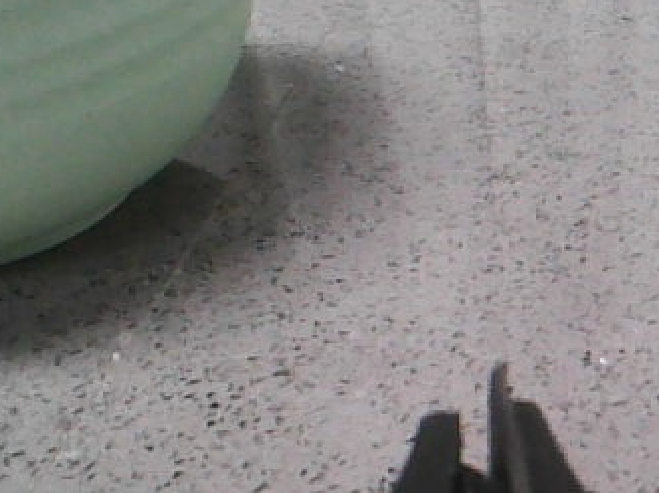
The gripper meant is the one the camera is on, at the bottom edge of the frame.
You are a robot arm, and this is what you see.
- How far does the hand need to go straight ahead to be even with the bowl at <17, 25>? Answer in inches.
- 4.4 in
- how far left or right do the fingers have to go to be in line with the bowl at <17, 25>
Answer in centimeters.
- 9.7 cm to the left
